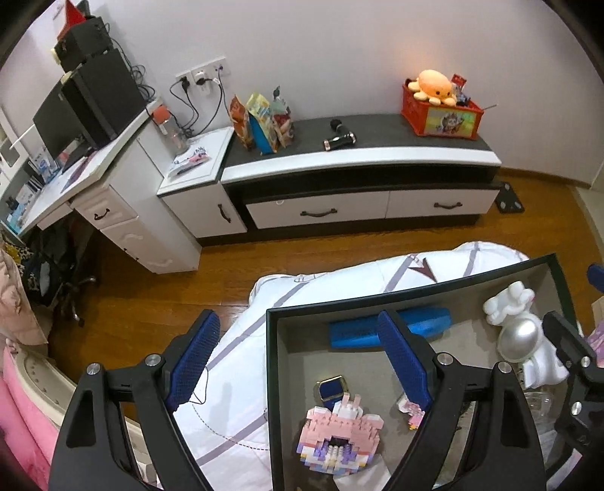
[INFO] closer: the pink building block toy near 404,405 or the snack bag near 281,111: pink building block toy
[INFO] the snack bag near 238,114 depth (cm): 75.8
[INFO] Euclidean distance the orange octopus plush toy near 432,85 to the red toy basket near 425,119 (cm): 14.8
